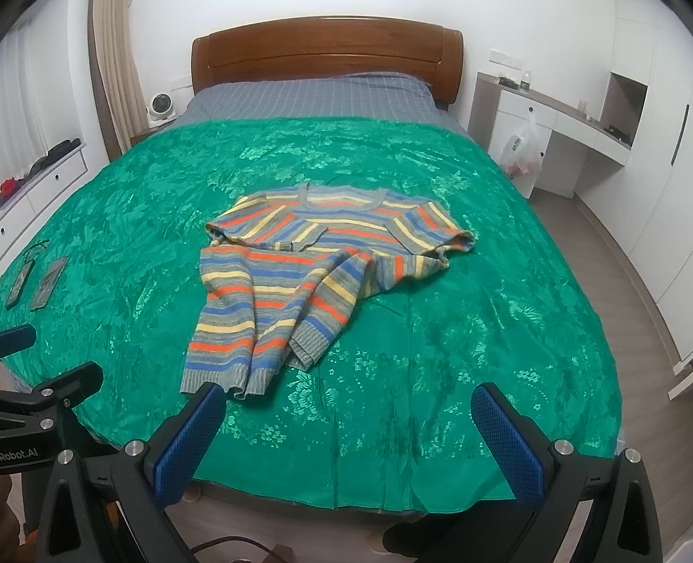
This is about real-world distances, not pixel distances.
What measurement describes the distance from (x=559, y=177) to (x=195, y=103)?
2.68m

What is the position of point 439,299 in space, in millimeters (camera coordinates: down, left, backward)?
(24, -126, -375)

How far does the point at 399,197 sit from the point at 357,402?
39.5cm

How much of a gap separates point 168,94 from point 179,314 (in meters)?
2.22

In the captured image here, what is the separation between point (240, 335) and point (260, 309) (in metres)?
0.05

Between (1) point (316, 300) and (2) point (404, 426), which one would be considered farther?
(1) point (316, 300)

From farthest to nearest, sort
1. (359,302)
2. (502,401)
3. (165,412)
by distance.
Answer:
(359,302), (165,412), (502,401)

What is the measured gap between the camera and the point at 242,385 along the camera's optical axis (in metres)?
0.26

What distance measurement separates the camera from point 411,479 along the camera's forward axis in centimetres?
22.8

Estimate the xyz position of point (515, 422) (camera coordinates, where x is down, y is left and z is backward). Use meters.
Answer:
(0.045, -0.055, -0.072)

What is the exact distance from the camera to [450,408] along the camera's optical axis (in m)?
0.27

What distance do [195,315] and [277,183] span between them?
13.89 inches

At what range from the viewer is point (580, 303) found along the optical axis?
360mm

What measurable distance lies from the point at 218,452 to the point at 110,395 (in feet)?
0.55

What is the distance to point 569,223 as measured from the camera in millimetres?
1582

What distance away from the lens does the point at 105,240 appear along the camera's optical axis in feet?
1.43

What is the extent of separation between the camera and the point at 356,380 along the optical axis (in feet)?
0.97

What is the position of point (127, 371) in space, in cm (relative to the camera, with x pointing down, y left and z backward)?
(10.8, 27.5, -26.7)

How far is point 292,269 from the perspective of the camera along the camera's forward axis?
38.0cm

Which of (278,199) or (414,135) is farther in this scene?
(414,135)

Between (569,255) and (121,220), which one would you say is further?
(569,255)

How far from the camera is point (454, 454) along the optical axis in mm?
241

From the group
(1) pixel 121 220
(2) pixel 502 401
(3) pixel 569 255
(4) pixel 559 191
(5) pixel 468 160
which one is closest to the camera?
(2) pixel 502 401
